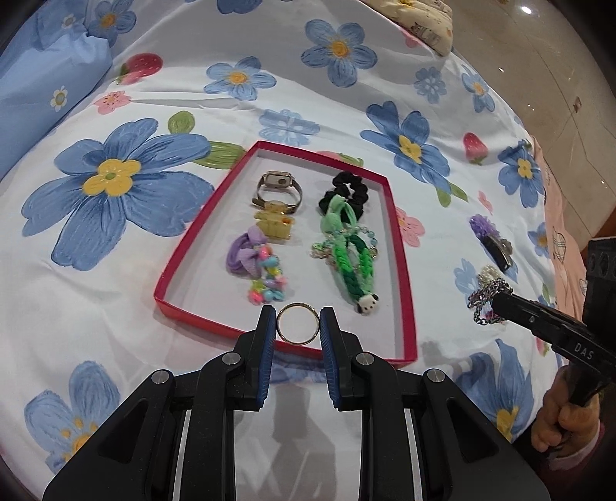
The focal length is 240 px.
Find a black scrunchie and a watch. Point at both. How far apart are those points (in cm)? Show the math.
Black scrunchie: pixel (345, 178), depth ≈ 31.6 cm
Watch: pixel (274, 180), depth ≈ 29.5 cm
Offset across the image ≈ 9.7 cm
Depth offset = 31.6 − 29.5 = 2.1 cm
Straight-line distance = √(offset across the image² + depth offset²) = √(9.7² + 2.1²) = 9.9 cm
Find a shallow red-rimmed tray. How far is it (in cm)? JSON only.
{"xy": [195, 291], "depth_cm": 18.6}
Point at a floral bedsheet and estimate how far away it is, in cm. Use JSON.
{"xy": [204, 79], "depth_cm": 35.6}
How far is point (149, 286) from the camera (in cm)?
17.0
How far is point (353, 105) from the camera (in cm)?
45.9
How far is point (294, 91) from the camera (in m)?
0.413
